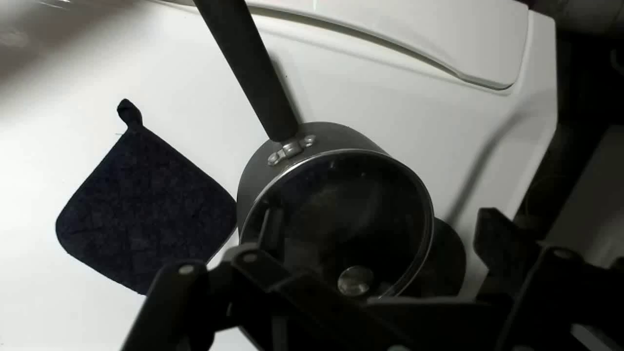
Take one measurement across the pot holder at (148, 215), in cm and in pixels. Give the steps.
Physical span ≈ 16.6 cm
Edge pixels: (87, 264), (185, 158)
Apparent span = √((185 - 87)² + (264 - 158)²) = 144 px
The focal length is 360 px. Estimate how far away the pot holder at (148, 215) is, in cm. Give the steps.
Depth = focal length × physical span / apparent span = 360 × 16.6 / 144 = 41.5 cm
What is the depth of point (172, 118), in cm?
37.2
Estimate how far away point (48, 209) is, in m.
0.38
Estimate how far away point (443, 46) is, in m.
0.41
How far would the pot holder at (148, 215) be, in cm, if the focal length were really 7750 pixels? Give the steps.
Depth = focal length × physical span / apparent span = 7750 × 16.6 / 144 = 893.4 cm
